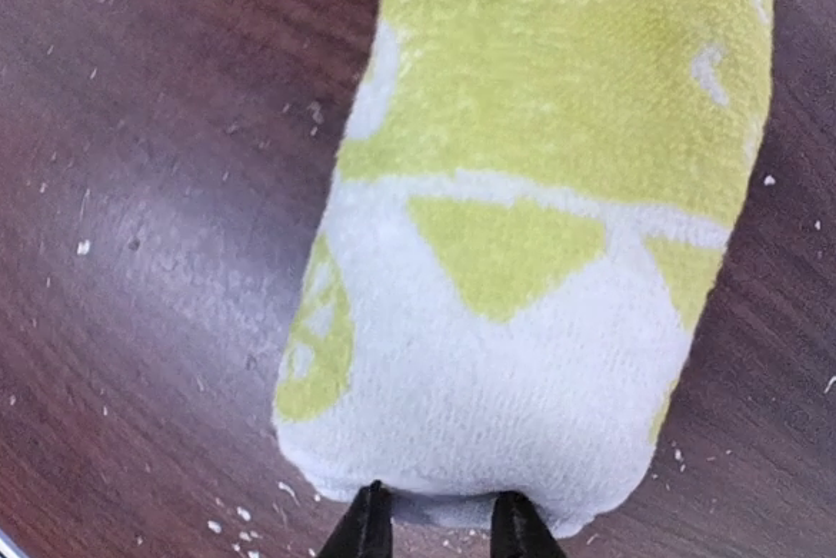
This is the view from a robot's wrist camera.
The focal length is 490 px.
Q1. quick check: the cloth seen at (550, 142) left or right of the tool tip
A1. right

